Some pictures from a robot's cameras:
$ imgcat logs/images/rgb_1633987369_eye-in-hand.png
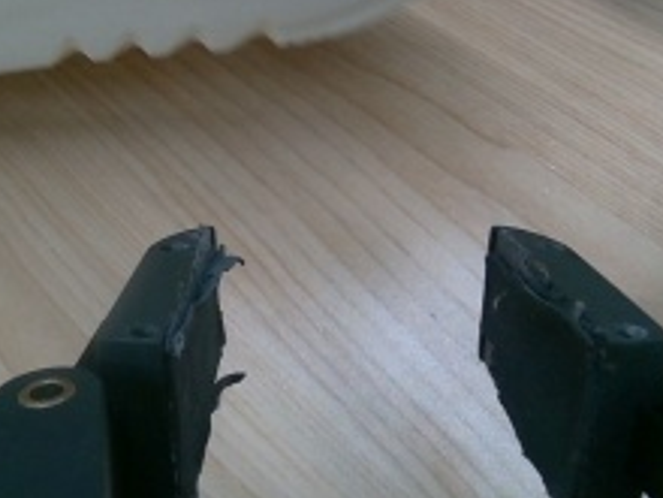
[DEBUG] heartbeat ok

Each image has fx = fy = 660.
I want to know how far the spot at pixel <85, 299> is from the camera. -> 17.5 cm
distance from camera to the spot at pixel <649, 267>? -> 16.5 cm
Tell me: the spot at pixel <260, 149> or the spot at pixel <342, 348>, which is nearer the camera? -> The spot at pixel <342, 348>
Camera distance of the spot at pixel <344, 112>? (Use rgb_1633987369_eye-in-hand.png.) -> 19.5 cm
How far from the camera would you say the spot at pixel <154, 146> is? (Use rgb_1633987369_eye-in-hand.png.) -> 19.7 cm
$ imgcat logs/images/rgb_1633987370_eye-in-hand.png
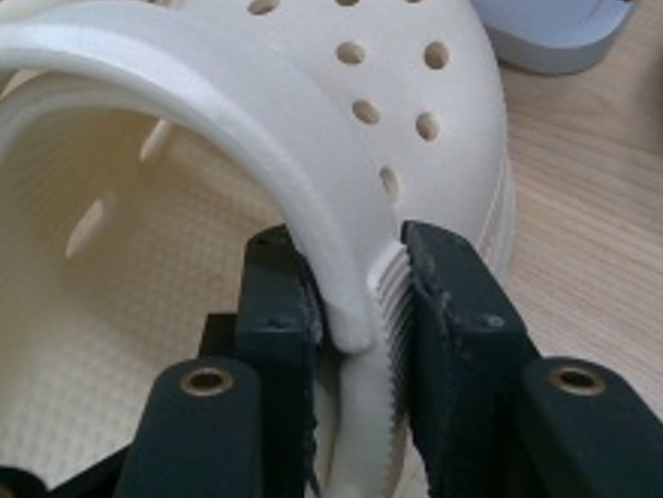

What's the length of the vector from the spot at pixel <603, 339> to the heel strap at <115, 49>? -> 15.1 cm
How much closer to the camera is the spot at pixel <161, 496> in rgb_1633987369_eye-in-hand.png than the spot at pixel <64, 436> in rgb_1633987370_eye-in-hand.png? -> 8.4 cm
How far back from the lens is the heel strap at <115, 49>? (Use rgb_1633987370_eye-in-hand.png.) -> 8.2 cm
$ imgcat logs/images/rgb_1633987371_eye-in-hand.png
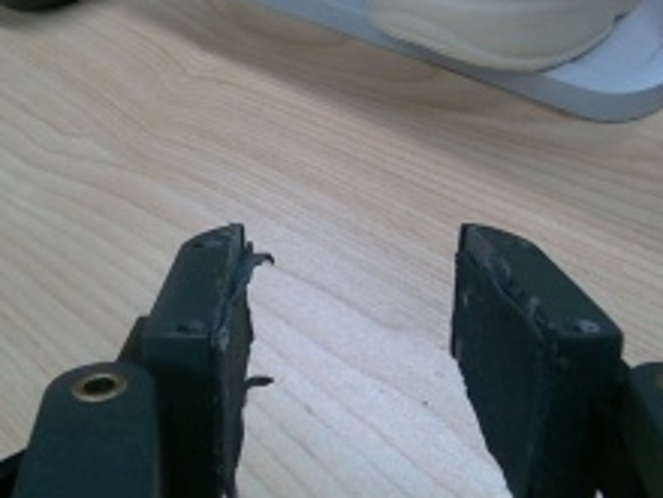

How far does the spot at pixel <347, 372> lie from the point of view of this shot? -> 18.5 cm
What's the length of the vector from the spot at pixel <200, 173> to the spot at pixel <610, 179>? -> 13.8 cm
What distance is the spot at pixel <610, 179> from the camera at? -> 20.5 cm
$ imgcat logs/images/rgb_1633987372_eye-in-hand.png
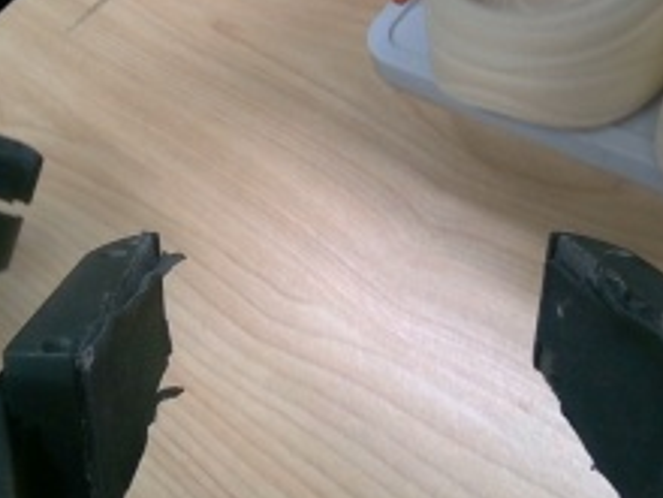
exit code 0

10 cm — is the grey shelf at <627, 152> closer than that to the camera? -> Nope
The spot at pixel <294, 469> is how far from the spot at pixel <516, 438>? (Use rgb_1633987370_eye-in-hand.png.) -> 2.7 cm
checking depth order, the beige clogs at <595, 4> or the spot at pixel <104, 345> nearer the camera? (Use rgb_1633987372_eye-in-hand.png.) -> The spot at pixel <104, 345>
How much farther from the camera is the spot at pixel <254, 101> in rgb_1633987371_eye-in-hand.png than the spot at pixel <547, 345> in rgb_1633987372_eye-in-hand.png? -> 14.9 cm
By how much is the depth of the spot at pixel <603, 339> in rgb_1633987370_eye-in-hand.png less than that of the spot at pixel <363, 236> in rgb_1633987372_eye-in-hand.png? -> 6.1 cm
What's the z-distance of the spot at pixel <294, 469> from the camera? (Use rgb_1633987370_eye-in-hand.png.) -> 7.8 cm
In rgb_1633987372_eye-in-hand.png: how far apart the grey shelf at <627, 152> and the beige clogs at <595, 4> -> 5.5 cm
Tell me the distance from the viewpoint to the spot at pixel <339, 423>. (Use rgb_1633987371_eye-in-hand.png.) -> 17.7 cm
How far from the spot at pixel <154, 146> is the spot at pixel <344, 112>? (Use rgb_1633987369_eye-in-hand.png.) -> 5.8 cm
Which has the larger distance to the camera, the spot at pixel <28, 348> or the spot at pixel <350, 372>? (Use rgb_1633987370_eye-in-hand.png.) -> The spot at pixel <28, 348>
